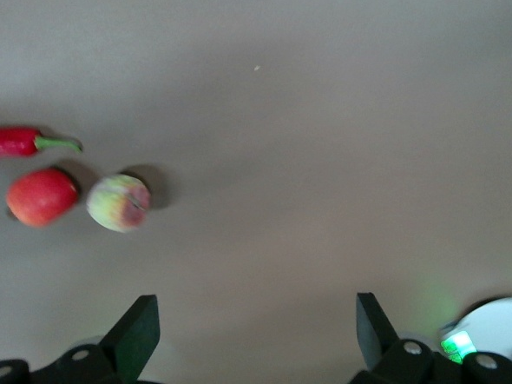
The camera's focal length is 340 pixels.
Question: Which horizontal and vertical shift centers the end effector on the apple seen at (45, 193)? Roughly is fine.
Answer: 288mm to the left; 8mm up

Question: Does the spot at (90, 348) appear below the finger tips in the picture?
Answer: Yes

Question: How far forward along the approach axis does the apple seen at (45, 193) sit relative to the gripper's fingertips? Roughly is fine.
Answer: Roughly 269mm

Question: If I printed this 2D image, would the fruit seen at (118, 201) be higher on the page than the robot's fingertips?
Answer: Yes

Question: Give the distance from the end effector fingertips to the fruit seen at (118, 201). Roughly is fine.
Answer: Roughly 340mm

